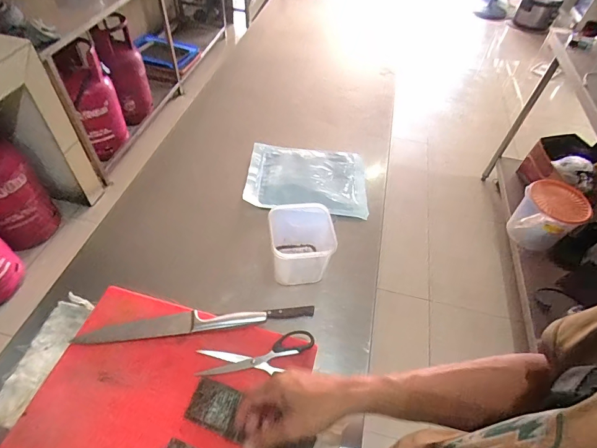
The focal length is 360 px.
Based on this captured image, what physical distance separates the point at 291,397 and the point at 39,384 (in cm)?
41.6

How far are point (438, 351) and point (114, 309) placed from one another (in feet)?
4.829

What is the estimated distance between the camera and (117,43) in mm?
2042

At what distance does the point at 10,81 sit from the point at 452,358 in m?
2.098

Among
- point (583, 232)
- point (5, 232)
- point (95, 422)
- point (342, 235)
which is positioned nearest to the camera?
point (95, 422)

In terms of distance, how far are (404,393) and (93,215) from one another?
71.08 inches

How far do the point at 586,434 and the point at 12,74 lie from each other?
1714 millimetres

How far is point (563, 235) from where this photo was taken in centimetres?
161.1

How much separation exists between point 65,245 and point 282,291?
57.30 inches

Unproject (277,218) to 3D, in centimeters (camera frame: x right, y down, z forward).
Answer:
(-4.4, -1.2, 75.9)

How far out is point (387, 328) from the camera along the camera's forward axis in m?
1.682

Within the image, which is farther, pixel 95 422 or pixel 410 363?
pixel 410 363

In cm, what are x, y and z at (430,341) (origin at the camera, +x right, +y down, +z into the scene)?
(60.7, 54.4, 166.3)

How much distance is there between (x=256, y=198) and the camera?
2.611ft

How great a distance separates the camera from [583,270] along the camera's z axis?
1616 millimetres

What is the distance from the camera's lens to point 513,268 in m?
1.636

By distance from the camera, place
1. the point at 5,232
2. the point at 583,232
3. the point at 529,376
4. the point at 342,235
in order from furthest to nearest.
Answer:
the point at 583,232 → the point at 5,232 → the point at 342,235 → the point at 529,376

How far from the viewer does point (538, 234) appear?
163.0 centimetres

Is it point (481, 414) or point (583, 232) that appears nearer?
point (481, 414)

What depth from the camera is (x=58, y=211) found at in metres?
1.686

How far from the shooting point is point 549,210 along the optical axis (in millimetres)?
1611

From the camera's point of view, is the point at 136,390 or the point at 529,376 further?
the point at 136,390

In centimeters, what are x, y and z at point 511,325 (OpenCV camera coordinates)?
(94.7, 45.2, 160.1)
